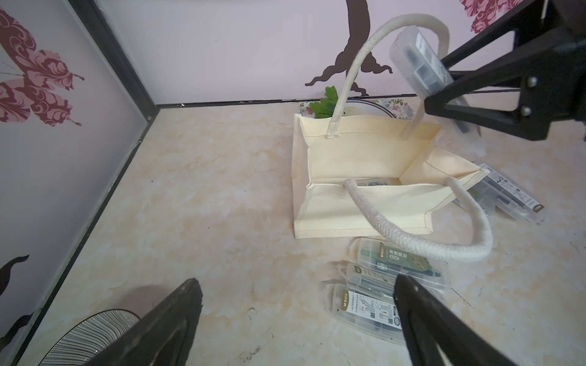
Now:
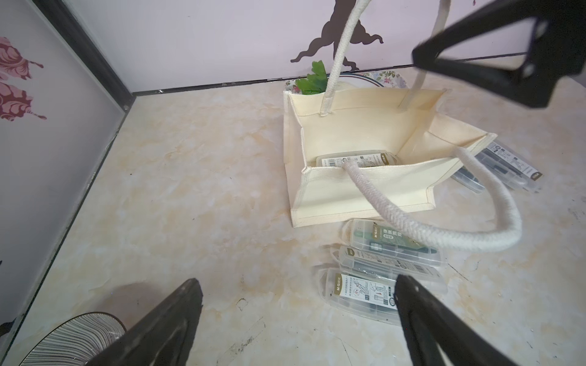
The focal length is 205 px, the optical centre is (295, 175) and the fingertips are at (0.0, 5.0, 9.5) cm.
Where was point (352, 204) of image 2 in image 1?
[353, 221]
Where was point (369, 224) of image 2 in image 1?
[376, 244]
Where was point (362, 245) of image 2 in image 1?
[368, 264]
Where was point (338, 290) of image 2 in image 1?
[345, 306]
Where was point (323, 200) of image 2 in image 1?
[325, 214]
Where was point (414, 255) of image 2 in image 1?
[419, 277]
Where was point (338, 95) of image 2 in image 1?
[343, 121]
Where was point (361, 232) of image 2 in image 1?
[368, 251]
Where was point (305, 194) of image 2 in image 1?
[308, 207]
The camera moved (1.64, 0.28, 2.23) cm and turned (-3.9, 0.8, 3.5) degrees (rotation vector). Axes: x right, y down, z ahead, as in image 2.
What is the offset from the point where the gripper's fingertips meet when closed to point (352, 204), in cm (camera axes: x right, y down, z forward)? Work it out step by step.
In image 1: (353, 221)
Lens distortion: small
Without the rotation = (353, 221) rotated by (3.9, -0.8, -3.5) degrees = (351, 203)
Parallax in x = 351 - 352 = -1 px, too small to triangulate
Estimated depth ≈ 32.3 cm
Right of the camera ≈ 9.0 cm
Down from the camera ≈ 4.2 cm
From the fingertips = (right, down, depth) - fingertips = (9.0, 4.2, 32.3) - (0.0, 5.0, 9.5) = (9.0, -0.8, 22.8) cm
Would the fingertips close on that exact spot? no
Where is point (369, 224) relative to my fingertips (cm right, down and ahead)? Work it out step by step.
In image 1: (376, 244)
Lens distortion: small
Without the rotation = (376, 244) rotated by (3.9, -0.8, -3.5) degrees = (375, 224)
Parallax in x = 375 - 369 = 6 px, too small to triangulate
Estimated depth ≈ 30.9 cm
Right of the camera ≈ 11.2 cm
Down from the camera ≈ 6.8 cm
From the fingertips = (right, down, depth) - fingertips = (11.2, 6.8, 30.9) - (0.0, 5.0, 9.5) = (11.2, 1.8, 21.4) cm
Would the fingertips close on that exact spot? no
